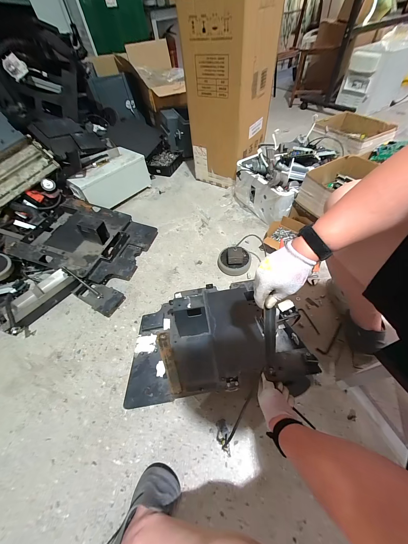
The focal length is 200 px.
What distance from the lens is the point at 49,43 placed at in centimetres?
108.0

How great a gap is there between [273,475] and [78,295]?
923 millimetres

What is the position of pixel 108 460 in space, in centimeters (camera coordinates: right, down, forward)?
(-27.0, 53.5, 58.0)

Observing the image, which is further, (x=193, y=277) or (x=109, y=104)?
(x=109, y=104)

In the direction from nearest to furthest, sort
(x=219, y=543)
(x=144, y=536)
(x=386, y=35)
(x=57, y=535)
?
(x=219, y=543), (x=144, y=536), (x=57, y=535), (x=386, y=35)

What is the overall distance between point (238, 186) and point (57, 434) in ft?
4.200

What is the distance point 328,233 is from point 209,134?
3.322 feet

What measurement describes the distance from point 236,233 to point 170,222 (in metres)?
0.378

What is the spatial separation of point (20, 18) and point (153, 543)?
6.645 ft

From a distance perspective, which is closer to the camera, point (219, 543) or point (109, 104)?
point (219, 543)

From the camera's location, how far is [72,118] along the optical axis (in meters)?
1.254

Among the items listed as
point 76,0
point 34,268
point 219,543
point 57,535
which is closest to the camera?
point 219,543

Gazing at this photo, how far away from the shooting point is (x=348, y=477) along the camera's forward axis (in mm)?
250

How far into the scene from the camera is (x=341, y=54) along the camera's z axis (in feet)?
5.232

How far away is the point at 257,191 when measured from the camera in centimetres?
101.7

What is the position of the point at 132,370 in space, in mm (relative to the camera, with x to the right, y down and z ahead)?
(-214, 296, 616)

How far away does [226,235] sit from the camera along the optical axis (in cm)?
106.2

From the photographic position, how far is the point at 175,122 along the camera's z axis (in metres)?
1.345

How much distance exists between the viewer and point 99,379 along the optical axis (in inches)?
27.83

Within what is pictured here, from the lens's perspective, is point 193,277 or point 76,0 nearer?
point 193,277

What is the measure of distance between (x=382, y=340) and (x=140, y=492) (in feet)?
2.571

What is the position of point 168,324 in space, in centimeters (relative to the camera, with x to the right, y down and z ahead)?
(-13.0, 19.1, 74.7)

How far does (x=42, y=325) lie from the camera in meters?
0.840
